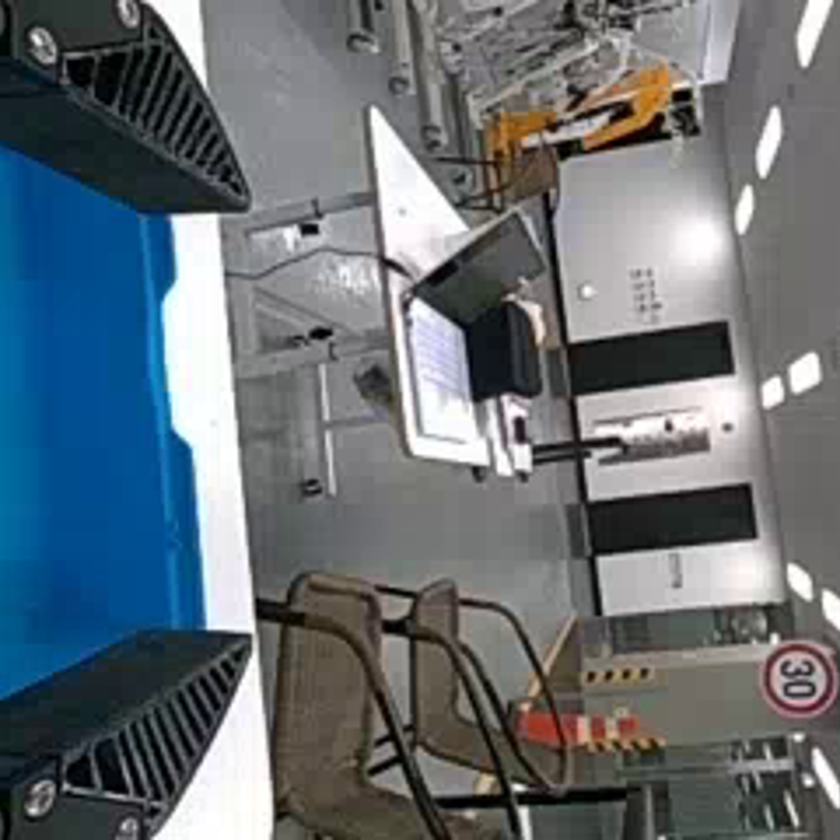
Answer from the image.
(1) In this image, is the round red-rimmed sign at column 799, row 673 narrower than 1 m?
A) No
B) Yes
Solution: B)
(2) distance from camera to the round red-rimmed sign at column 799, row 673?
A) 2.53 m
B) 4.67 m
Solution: B)
